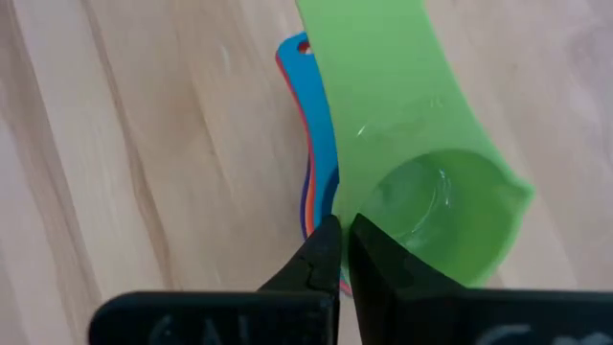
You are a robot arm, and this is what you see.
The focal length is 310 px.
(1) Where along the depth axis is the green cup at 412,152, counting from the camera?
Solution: 10.2 cm
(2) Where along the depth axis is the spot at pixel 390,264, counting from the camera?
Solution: 6.8 cm
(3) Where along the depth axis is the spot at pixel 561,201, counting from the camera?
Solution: 19.2 cm
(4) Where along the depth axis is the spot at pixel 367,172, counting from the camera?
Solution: 10.1 cm
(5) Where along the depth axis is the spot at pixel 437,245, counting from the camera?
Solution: 12.5 cm
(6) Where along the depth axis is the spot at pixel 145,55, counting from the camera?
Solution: 20.5 cm
